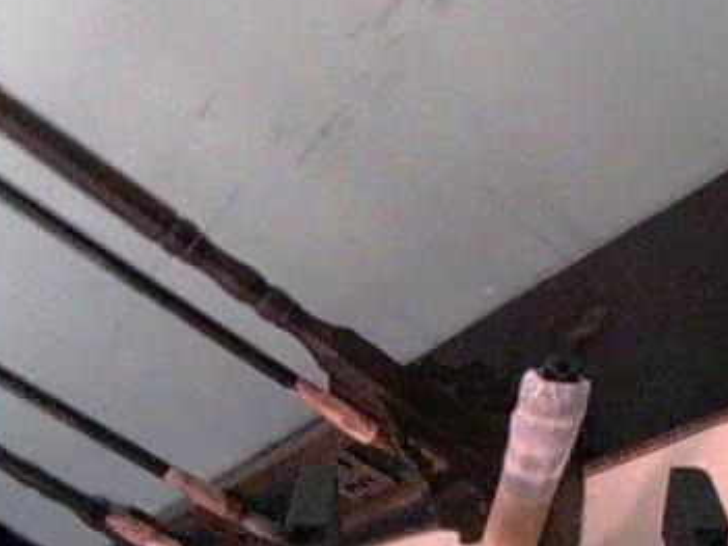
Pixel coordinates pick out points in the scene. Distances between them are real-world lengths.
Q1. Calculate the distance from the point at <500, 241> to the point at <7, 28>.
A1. 0.307 m

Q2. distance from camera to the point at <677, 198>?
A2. 0.429 m

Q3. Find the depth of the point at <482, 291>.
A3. 0.531 m

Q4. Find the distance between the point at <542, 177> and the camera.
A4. 0.447 m

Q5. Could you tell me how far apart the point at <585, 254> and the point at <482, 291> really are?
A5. 0.080 m

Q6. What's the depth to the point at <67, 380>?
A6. 0.774 m

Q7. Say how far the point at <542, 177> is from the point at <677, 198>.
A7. 0.075 m

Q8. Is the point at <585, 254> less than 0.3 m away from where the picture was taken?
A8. no

